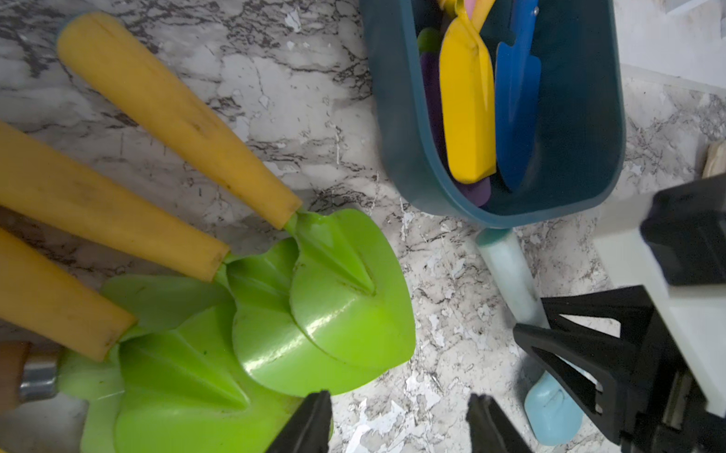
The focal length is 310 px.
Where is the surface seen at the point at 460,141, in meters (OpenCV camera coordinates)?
(0.058, -0.047, 0.179)

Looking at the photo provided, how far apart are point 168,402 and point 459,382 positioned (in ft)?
0.558

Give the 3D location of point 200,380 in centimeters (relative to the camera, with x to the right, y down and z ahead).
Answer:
(-6.5, 5.9, 13.5)

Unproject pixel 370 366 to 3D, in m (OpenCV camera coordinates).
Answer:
(0.005, 0.072, 0.168)

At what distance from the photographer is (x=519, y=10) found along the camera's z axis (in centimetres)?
20.4

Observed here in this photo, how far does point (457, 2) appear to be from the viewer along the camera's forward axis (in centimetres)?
17.9

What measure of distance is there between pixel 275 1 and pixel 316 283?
5.68 inches

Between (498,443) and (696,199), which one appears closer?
(498,443)

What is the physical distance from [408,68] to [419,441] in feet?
0.678

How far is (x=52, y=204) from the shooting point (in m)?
0.120

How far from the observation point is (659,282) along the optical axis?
107 millimetres

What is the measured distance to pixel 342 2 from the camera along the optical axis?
0.629 feet

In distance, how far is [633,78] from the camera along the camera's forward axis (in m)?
0.315

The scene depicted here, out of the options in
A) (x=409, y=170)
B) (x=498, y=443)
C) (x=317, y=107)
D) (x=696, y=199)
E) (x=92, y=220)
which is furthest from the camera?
(x=317, y=107)

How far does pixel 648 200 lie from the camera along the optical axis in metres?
0.111

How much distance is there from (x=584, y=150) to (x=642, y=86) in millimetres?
220

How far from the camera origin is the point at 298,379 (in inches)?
5.87

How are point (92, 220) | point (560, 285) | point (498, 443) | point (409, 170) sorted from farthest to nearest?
1. point (560, 285)
2. point (409, 170)
3. point (92, 220)
4. point (498, 443)

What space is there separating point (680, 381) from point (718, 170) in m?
0.425

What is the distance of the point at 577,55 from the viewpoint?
207 millimetres

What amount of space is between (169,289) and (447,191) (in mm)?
125

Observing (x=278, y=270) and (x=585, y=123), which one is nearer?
(x=278, y=270)

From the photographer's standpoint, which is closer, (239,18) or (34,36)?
(34,36)
